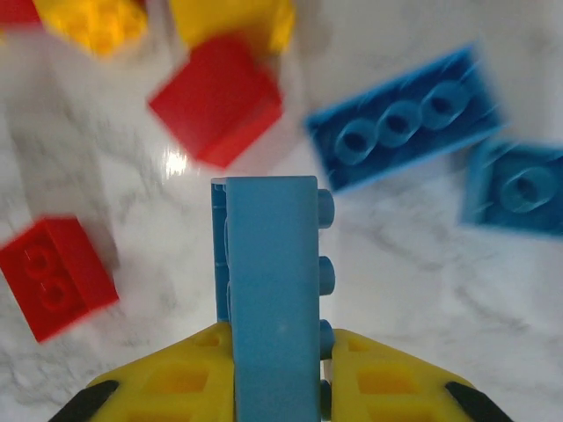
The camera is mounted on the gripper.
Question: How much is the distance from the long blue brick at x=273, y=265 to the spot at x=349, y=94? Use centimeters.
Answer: About 10.4 centimeters.

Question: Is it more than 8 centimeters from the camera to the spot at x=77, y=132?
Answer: yes

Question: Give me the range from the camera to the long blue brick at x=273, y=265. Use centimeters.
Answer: It's 7.0 centimeters away.

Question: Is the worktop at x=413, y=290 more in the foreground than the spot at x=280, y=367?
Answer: no

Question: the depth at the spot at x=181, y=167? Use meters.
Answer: I'd say 0.162 meters.

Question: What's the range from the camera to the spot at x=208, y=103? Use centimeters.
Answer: Roughly 12.7 centimeters.

